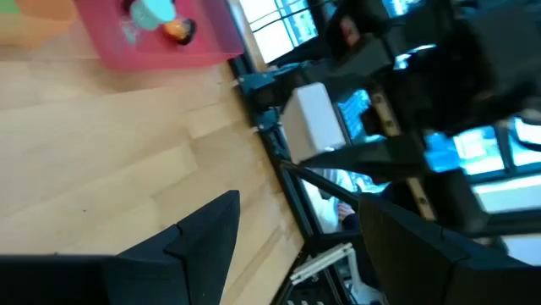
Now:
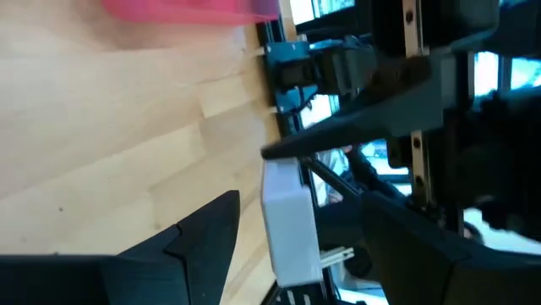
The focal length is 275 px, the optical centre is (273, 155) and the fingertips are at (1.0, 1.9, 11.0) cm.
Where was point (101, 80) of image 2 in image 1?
[106, 115]
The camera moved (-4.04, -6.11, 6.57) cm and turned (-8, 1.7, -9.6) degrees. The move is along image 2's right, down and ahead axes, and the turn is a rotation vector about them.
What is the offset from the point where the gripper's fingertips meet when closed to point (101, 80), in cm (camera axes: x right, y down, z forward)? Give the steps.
Same point in image 1: (106, 115)
Lens distortion: small
With the camera's turn undone = (106, 115) rotated by (8, -1.7, 9.6) degrees = (101, 44)
Disparity in y = 44 - 80 = -36 px
Pixels from centre = 44 - 155 = -111 px
Depth = (focal length × move down - pixels from centre × move ahead) / disparity = (275 × (-6.11) - (-111) × 6.57) / (-36) = (-1680.25 - (-729.27)) / (-36) = -950.98 / (-36) = 26.4 cm
Right of the camera ≈ -16.7 cm
Down from the camera ≈ -7.3 cm
From the fingertips = (right, down, depth) - fingertips = (-16.7, -7.3, 26.4) - (1.0, 1.9, 11.0) = (-17.7, -9.2, 15.4) cm
Between the fingers? no
